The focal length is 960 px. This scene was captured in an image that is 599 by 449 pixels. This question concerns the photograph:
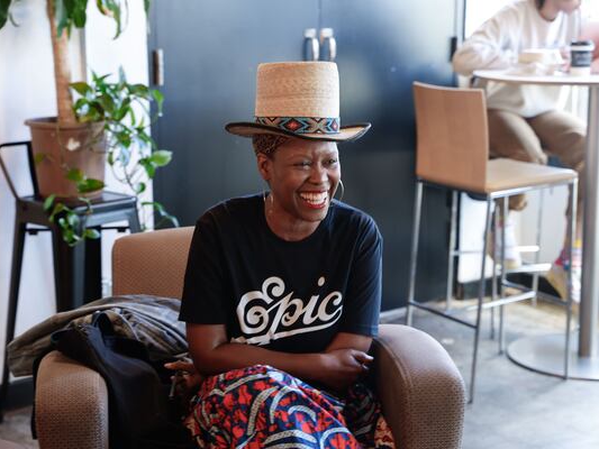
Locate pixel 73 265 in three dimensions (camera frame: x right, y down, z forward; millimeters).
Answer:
(-695, 126, 2940)

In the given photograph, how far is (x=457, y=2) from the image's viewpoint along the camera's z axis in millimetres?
4154

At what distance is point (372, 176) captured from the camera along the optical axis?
404 centimetres

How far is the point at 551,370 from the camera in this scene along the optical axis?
12.0ft

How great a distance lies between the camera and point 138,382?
1919mm

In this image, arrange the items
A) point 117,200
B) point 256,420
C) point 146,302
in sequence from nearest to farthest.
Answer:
1. point 256,420
2. point 146,302
3. point 117,200

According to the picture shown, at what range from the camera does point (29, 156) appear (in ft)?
9.90

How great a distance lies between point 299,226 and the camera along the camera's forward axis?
202 centimetres

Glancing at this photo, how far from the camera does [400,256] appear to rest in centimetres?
424

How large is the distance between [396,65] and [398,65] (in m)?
0.01

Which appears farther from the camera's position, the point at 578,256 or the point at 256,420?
the point at 578,256

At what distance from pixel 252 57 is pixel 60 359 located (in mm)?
1889

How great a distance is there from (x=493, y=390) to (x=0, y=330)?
1757 mm

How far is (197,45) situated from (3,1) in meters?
0.77

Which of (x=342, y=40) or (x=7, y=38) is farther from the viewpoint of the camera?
(x=342, y=40)

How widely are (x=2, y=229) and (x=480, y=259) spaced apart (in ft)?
7.59

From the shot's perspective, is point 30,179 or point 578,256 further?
point 578,256

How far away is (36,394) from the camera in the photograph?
1.77m

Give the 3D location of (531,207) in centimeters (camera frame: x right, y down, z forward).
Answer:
(113, -9, 468)

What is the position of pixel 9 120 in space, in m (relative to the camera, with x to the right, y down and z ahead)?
(-0.93, -0.33, 3.07)

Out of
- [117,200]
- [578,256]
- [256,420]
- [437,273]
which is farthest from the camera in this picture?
[437,273]

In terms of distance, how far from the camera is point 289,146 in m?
1.95

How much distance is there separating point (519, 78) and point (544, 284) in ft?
5.38
